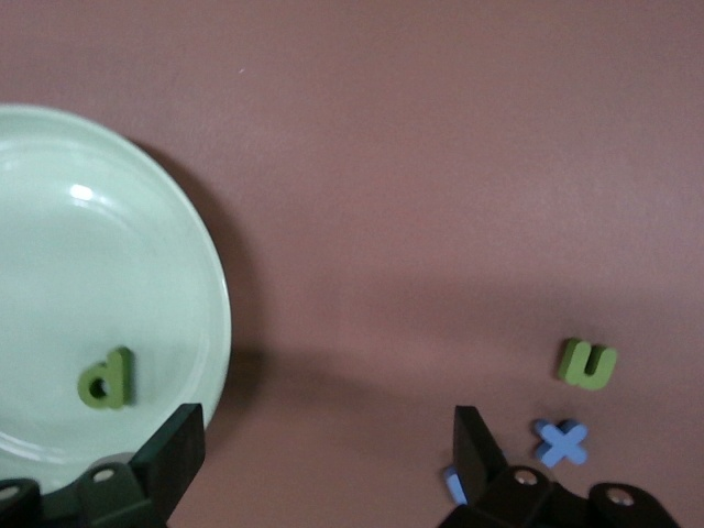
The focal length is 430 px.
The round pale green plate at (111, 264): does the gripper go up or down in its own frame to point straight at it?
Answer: Up.
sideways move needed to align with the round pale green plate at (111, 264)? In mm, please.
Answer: Left 117 millimeters.
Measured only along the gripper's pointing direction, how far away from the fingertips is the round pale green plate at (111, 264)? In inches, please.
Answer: About 2.5 inches.
